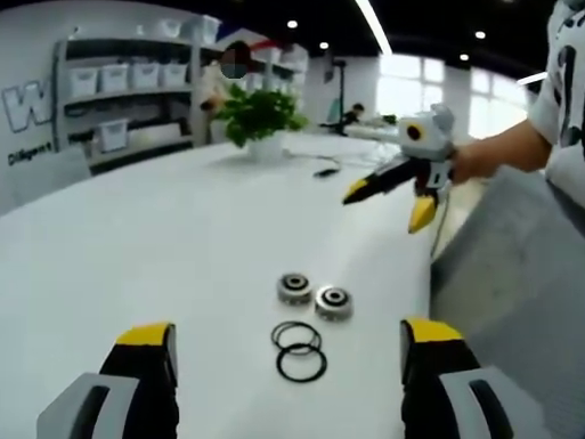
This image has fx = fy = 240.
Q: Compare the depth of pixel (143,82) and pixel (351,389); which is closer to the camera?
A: pixel (351,389)
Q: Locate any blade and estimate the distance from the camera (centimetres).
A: can't see any blade
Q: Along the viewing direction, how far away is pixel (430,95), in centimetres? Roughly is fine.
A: about 393 cm
